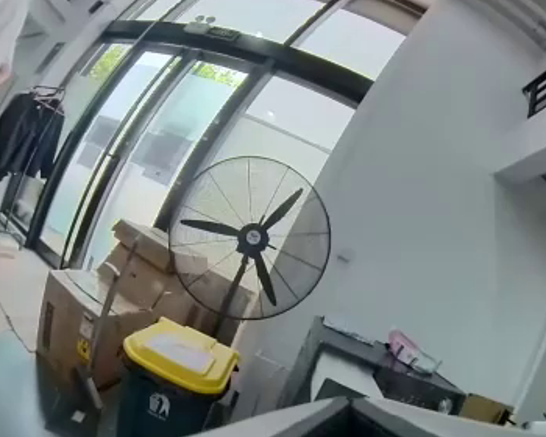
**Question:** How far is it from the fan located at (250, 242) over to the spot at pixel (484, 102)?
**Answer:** 7.5 ft

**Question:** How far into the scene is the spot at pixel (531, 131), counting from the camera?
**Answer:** 3.6 ft

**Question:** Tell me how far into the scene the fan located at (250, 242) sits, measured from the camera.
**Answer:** 3.6 ft

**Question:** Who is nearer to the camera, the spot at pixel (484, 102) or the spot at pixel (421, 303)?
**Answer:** the spot at pixel (421, 303)

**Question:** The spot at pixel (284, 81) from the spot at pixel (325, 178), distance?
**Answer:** 4.1 ft

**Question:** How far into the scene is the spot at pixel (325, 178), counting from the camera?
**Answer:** 5.0 ft

